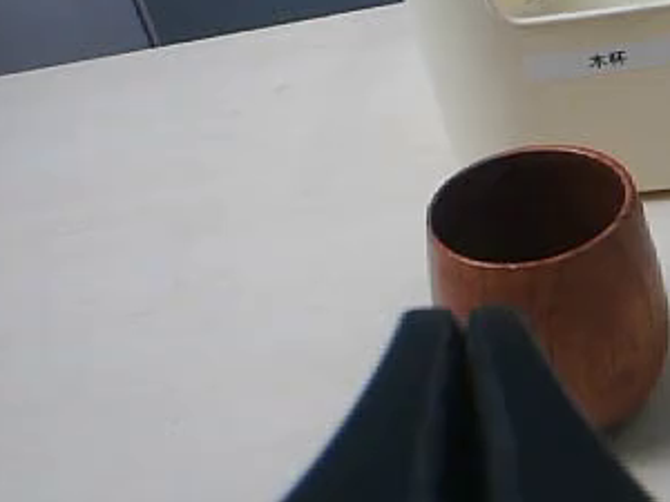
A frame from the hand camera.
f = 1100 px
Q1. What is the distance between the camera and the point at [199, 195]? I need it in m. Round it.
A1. Measured from the camera, the point at [199, 195] is 0.59m away.

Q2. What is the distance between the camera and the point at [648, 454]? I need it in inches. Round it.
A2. From where the picture was taken, the point at [648, 454] is about 15in away.

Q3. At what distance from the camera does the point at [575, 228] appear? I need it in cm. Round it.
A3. The depth of the point at [575, 228] is 40cm.

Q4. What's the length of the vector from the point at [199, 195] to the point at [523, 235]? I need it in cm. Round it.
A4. A straight line from the point at [199, 195] to the point at [523, 235] would be 23cm long.

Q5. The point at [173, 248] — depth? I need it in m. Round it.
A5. The z-distance from the camera to the point at [173, 248] is 0.56m.

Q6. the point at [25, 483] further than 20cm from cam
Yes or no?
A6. yes

